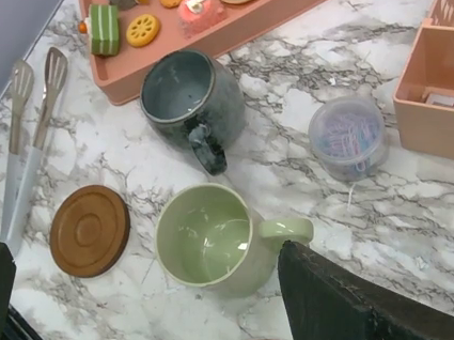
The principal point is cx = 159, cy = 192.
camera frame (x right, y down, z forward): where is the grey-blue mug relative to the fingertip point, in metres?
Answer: [0.038, -0.109, 0.310]
